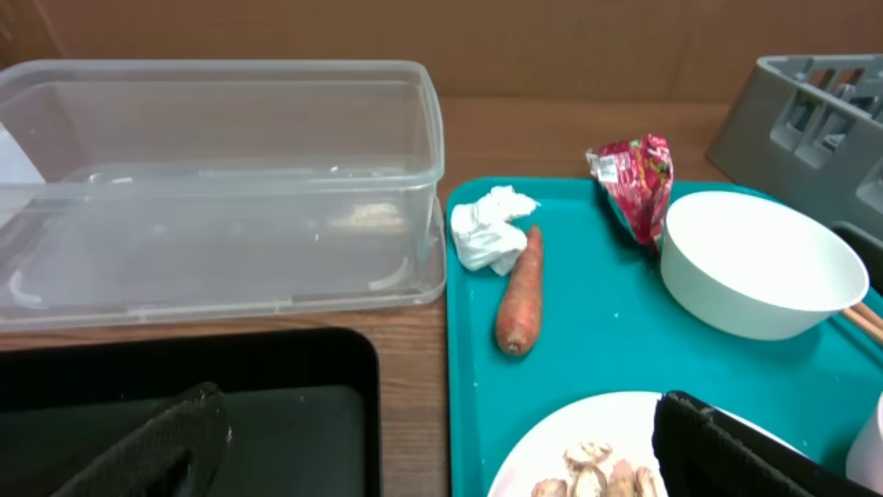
the plate at (609, 418) offset from gripper (L/R):
Right: 0.088 m
the plate at (609, 418) above/below tool axis (wrist cam):
Down: 0.111 m
